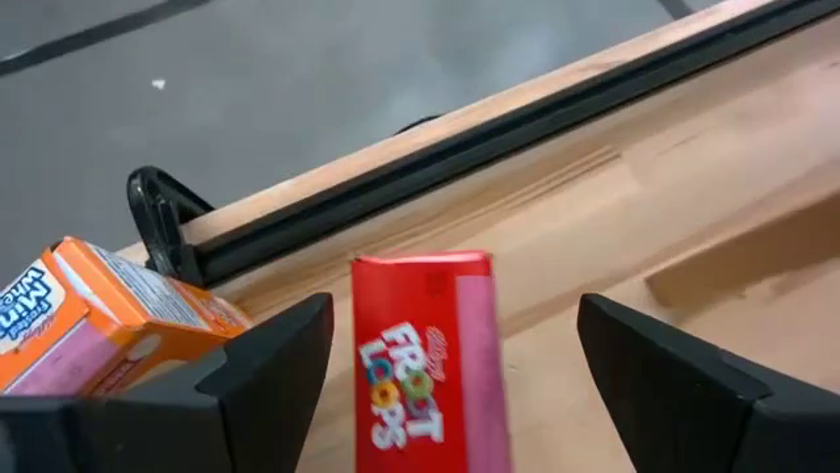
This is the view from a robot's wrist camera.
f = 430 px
how far to the red cereal box at pixel [427, 361] from gripper tips in each direction
Report lengths in inches. Number only. Count right and down and forward as positive. (-0.4, +0.2, -0.4)
Compared with the jaws, is the orange box at pixel [99, 322] on the left or the right? left
